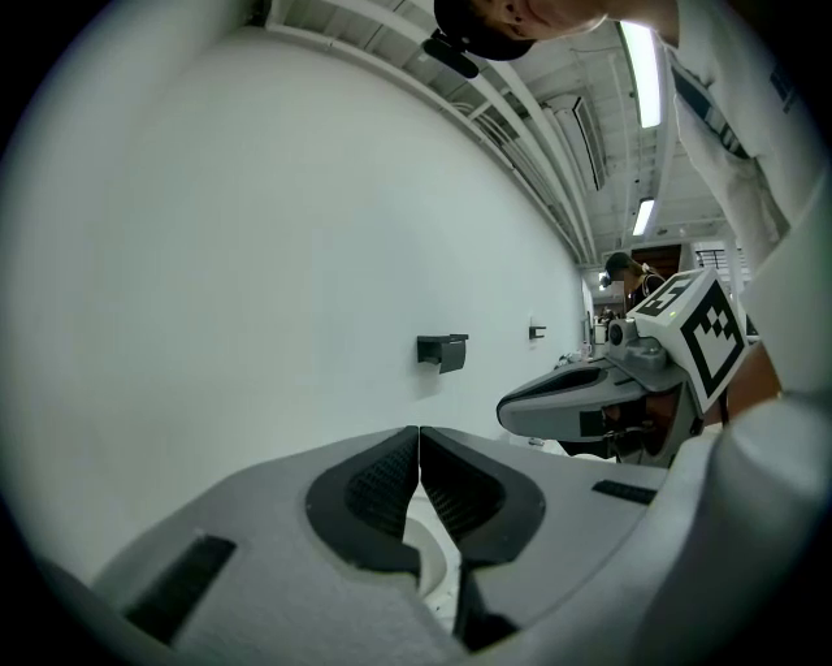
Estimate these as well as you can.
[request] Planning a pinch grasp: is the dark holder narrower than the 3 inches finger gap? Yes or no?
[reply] No.
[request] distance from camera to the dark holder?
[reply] About 25.3 inches.
